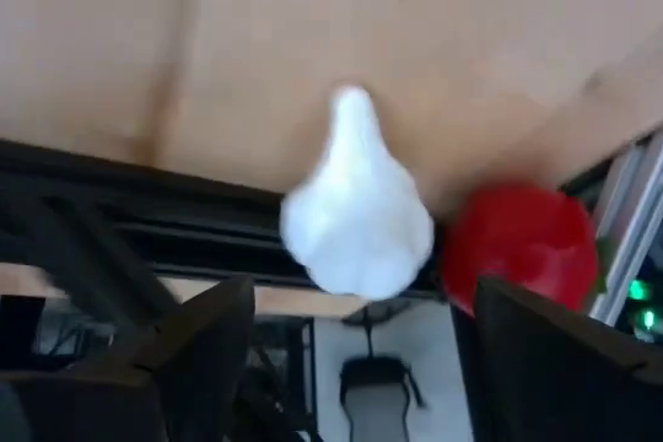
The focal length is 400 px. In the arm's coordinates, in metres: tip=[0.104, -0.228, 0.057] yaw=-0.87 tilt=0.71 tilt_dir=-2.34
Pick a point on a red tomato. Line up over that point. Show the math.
Red tomato: at (519, 238)
Spot straight below the gripper: (347, 129)
Error right in the image ≈ 0.069 m
Error up in the image ≈ -0.040 m
Image right, in the arm's axes = (cos(yaw), sin(yaw)) = (cos(-0.87), sin(-0.87)) = (0.645, -0.764)
Image up, in the arm's axes = (-sin(yaw), cos(yaw)) = (0.764, 0.645)
Move = error right * image right + error up * image up = 0.069 * (0.645, -0.764) + (-0.040) * (0.764, 0.645) = (0.014, -0.079) m
New position = tip + move = (0.104, -0.228) + (0.014, -0.079) = (0.118, -0.307) m
Length of the move = sqrt(0.014^2 + (-0.079)^2) = 0.080 m
Already lined up (within 0.02 m)? 0.080 >= 0.02, so no
